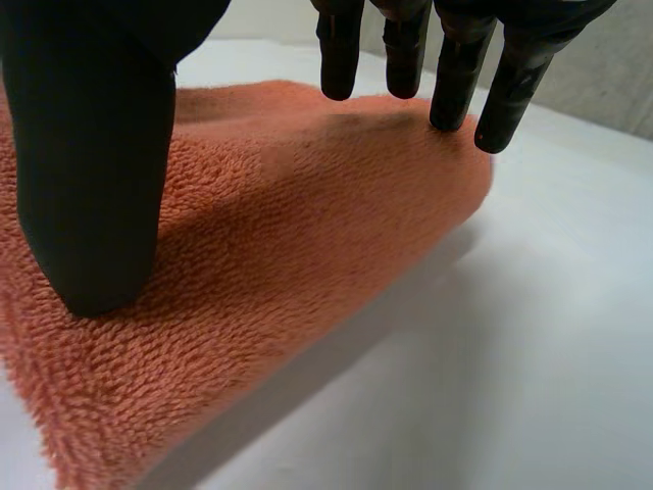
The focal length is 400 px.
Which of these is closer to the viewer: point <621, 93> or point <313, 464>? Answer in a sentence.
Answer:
The nearer one is point <313, 464>.
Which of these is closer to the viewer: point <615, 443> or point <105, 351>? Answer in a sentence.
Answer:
The nearer one is point <105, 351>.
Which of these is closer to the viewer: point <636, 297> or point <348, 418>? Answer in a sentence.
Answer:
The nearer one is point <348, 418>.
